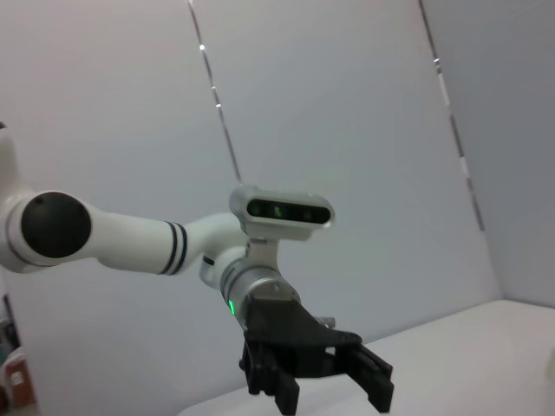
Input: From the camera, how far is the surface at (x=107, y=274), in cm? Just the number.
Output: 86.0
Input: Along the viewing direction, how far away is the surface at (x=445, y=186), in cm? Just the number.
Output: 95.5
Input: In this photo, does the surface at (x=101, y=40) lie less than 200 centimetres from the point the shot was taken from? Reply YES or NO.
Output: YES
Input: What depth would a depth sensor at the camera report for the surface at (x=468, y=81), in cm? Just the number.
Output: 88.0
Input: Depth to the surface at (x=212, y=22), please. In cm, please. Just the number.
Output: 90.6
